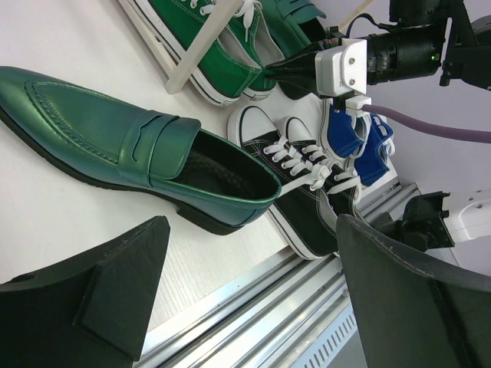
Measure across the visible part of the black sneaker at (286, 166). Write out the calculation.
True size ~ 24.0 cm
Edges: (253, 106), (333, 251)
Size in the image = sqrt((333 - 253)**2 + (251 - 106)**2) = 166 px
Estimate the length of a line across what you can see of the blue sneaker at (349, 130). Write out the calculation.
True size ~ 9.1 cm
Edges: (320, 127), (368, 133)
Size in the image = sqrt((368 - 320)**2 + (133 - 127)**2) = 48 px
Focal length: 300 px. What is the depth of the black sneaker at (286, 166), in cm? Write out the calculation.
Distance from the camera = focal length * true size / size in the image = 300 * 24.0 / 166 = 43.4 cm
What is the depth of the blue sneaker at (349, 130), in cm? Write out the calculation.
Distance from the camera = focal length * true size / size in the image = 300 * 9.1 / 48 = 56.9 cm
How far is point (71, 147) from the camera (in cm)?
27.0
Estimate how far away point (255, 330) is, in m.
0.367
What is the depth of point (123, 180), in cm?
29.0
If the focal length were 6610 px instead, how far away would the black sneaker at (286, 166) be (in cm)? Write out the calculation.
Distance from the camera = focal length * true size / size in the image = 6610 * 24.0 / 166 = 955.7 cm
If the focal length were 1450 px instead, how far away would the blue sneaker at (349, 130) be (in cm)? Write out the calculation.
Distance from the camera = focal length * true size / size in the image = 1450 * 9.1 / 48 = 274.9 cm
